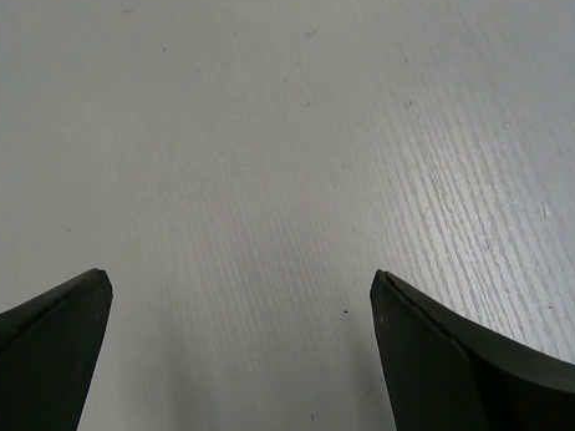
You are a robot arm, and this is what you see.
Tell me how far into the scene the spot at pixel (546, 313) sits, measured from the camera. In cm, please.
About 22.3 centimetres from the camera.
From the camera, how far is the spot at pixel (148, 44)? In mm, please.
Approximately 301 millimetres.
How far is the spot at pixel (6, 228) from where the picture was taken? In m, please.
Around 0.296 metres.
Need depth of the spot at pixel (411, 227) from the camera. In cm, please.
The camera is 24.4 centimetres from the spot at pixel (411, 227).
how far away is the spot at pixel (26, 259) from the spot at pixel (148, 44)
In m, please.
I get 0.153 metres.
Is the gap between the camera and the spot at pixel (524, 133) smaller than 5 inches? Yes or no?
no
